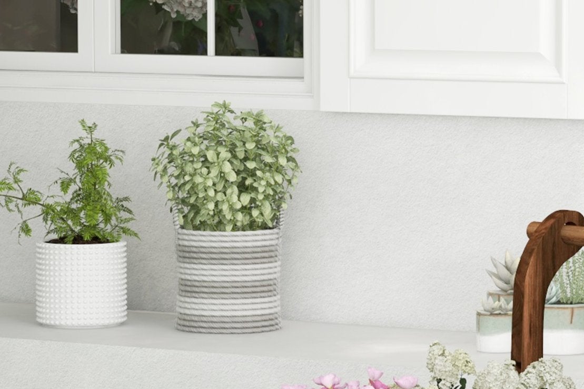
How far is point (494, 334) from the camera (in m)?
6.20
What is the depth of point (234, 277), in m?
6.81
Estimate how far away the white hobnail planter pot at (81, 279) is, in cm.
696.9
